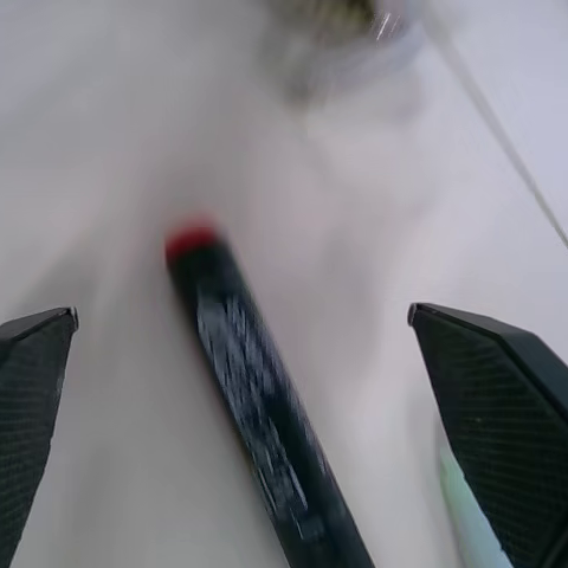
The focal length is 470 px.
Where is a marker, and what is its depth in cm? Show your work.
Pixel: (244, 402)
Edges: (231, 419), (295, 392)
Apparent size = √((295 - 231)² + (419 - 392)²) = 69 px
Physical size ≈ 2.1 cm
Depth = focal length · physical size / apparent size = 470 · 2.1 / 69 = 14.3 cm
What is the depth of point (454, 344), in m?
0.085
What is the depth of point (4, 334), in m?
0.079
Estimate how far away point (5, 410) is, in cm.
6.9
